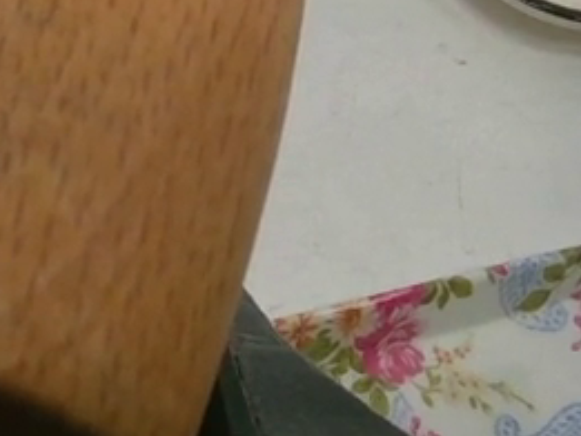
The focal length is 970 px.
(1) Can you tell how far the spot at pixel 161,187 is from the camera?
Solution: About 7.8 cm.
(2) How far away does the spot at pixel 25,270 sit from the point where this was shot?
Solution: About 7.0 cm.
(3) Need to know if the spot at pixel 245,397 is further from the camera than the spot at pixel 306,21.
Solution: Nope.
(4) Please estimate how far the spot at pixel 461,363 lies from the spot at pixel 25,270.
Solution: About 22.5 cm.
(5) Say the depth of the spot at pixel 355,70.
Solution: About 33.1 cm.
